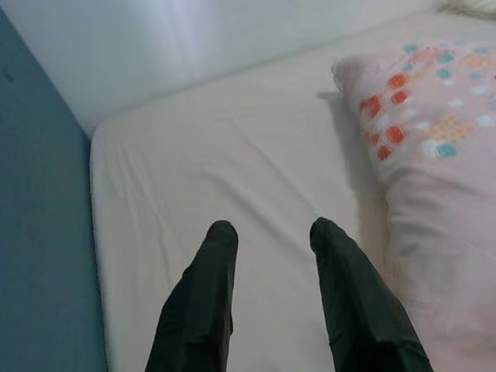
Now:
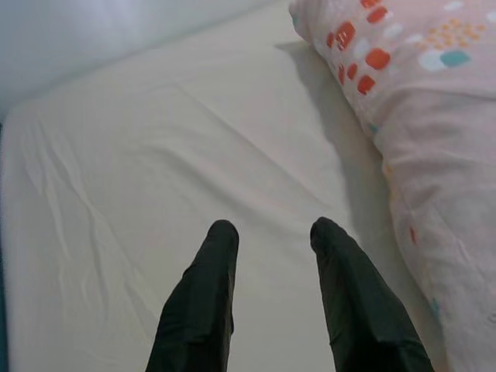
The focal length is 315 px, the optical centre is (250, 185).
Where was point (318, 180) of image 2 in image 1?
[338, 220]
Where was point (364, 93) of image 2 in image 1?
[382, 159]
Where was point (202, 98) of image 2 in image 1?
[252, 136]
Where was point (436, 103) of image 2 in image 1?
[428, 183]
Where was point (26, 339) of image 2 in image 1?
[117, 309]
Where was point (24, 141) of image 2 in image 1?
[107, 154]
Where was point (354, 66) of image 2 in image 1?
[377, 135]
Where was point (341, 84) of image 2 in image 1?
[366, 145]
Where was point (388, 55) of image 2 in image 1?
[402, 134]
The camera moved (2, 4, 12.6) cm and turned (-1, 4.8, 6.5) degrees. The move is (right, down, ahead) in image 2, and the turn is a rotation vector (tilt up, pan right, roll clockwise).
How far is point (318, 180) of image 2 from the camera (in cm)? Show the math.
Match in image 1: (338, 220)
Lens distortion: small
Without the rotation = (338, 220) rotated by (1, -4.8, -6.5) degrees = (313, 205)
Disparity in y = 205 − 180 = 25 px
Pixels from centre = 205 − 185 = 20 px
Depth = (focal length × move down − pixels from centre × move ahead) / disparity = (315 × 4 − 20 × 12.6) / 25 = (1260 − 252) / 25 = 1008 / 25 = 40.3 cm
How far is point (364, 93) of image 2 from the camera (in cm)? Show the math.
Match in image 1: (382, 159)
Lens distortion: small
Without the rotation = (382, 159) rotated by (1, -4.8, -6.5) degrees = (348, 141)
Disparity in y = 141 − 93 = 48 px
Pixels from centre = 141 − 185 = -44 px
Depth = (focal length × move down − pixels from centre × move ahead) / disparity = (315 × 4 − (-44) × 12.6) / 48 = (1260 − (-554.4)) / 48 = 1814.4 / 48 = 37.8 cm
